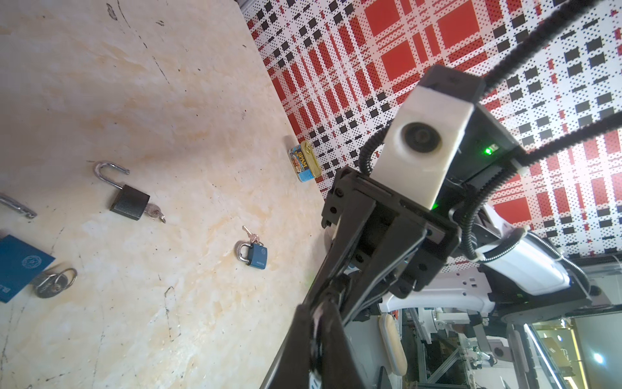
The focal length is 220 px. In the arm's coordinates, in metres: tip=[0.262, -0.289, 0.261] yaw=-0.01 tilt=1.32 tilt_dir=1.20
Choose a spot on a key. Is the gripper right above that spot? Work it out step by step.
Key: at (154, 212)
Spot straight below the gripper: (98, 353)
Error right in the image ~ -0.012 m (measured parallel to the ground, though from here the point appears right of the landing spot)
Error up in the image ~ 0.137 m
Image right, in the arm's axes = (cos(yaw), sin(yaw)) = (cos(-0.01), sin(-0.01)) = (1.000, -0.010)
Image up, in the arm's axes = (-sin(yaw), cos(yaw)) = (0.010, 1.000)
Move = error right * image right + error up * image up = -0.012 * (1.000, -0.010) + 0.137 * (0.010, 1.000) = (-0.011, 0.137) m
Goal = tip + move = (0.262, -0.289) + (-0.011, 0.137) = (0.251, -0.152) m
Distance to move = sqrt((-0.011)**2 + 0.137**2) = 0.137 m
Lined up (within 0.02 m)? 0.137 >= 0.02, so no
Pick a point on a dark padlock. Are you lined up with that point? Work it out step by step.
Dark padlock: at (130, 201)
Spot straight below the gripper: (98, 353)
Error right in the image ~ -0.041 m (measured parallel to the ground, though from here the point appears right of the landing spot)
Error up in the image ~ 0.133 m
Image right, in the arm's axes = (cos(yaw), sin(yaw)) = (cos(-0.01), sin(-0.01)) = (1.000, -0.010)
Image up, in the arm's axes = (-sin(yaw), cos(yaw)) = (0.010, 1.000)
Move = error right * image right + error up * image up = -0.041 * (1.000, -0.010) + 0.133 * (0.010, 1.000) = (-0.040, 0.133) m
Goal = tip + move = (0.262, -0.289) + (-0.040, 0.133) = (0.222, -0.156) m
Distance to move = sqrt((-0.040)**2 + 0.133**2) = 0.139 m
Lined up (within 0.02 m)? 0.139 >= 0.02, so no
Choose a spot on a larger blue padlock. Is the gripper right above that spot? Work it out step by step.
Larger blue padlock: at (256, 260)
Spot straight below the gripper: (98, 353)
Error right in the image ~ 0.157 m
Error up in the image ~ 0.134 m
Image right, in the arm's axes = (cos(yaw), sin(yaw)) = (cos(-0.01), sin(-0.01)) = (1.000, -0.010)
Image up, in the arm's axes = (-sin(yaw), cos(yaw)) = (0.010, 1.000)
Move = error right * image right + error up * image up = 0.157 * (1.000, -0.010) + 0.134 * (0.010, 1.000) = (0.158, 0.132) m
Goal = tip + move = (0.262, -0.289) + (0.158, 0.132) = (0.420, -0.157) m
Distance to move = sqrt(0.158**2 + 0.132**2) = 0.206 m
Lined up (within 0.02 m)? 0.206 >= 0.02, so no
